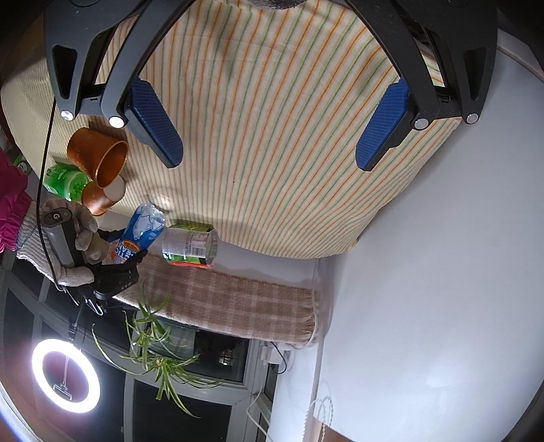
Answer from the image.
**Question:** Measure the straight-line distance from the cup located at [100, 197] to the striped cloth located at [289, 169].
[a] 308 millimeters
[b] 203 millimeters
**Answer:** a

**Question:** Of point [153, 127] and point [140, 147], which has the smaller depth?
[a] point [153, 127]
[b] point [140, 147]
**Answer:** a

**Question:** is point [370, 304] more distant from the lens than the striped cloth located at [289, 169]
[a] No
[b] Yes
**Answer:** b

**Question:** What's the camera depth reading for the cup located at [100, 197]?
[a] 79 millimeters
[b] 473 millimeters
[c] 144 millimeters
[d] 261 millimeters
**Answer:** d

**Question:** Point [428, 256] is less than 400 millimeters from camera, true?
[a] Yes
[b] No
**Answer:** a

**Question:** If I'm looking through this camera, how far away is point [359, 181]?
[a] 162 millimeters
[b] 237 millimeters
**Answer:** b

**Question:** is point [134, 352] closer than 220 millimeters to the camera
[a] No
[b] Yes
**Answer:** a

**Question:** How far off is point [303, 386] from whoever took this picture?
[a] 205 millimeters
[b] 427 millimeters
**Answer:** b

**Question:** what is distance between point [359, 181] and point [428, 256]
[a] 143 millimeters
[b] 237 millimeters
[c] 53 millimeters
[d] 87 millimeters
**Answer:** a

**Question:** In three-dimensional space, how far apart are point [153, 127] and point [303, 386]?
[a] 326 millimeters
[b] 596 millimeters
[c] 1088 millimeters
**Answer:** b

